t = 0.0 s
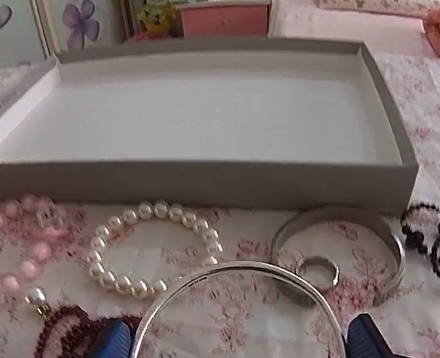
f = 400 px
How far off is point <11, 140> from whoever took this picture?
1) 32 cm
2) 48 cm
1) 32 cm
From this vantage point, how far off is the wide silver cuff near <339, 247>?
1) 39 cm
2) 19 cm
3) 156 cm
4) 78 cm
2) 19 cm
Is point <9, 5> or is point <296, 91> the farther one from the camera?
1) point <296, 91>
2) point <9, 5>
2) point <9, 5>
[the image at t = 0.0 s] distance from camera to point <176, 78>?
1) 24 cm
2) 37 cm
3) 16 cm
2) 37 cm
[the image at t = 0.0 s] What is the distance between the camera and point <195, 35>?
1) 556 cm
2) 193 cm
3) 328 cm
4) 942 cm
2) 193 cm
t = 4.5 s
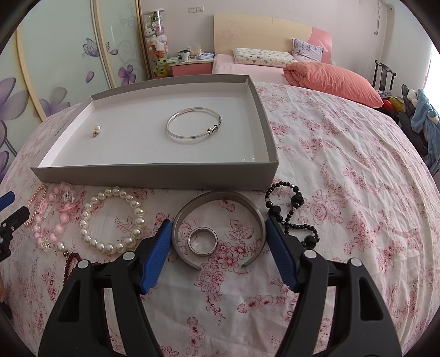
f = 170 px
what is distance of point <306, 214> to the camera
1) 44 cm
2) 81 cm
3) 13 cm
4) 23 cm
3) 13 cm
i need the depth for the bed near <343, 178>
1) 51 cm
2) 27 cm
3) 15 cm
3) 15 cm
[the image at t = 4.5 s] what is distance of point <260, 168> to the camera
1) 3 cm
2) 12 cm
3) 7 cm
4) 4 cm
2) 12 cm
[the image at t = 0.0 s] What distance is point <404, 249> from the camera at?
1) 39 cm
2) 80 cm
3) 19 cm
3) 19 cm
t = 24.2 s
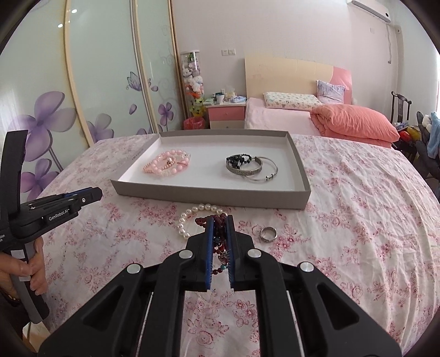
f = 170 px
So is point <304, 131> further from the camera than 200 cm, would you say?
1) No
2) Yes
1) No
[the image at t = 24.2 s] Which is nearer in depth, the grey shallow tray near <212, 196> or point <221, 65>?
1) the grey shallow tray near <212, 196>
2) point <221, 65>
1) the grey shallow tray near <212, 196>
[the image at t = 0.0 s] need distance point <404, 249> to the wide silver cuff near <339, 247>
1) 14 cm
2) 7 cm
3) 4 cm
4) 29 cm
3) 4 cm
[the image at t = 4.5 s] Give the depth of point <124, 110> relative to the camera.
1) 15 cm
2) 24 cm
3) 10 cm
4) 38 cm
2) 24 cm
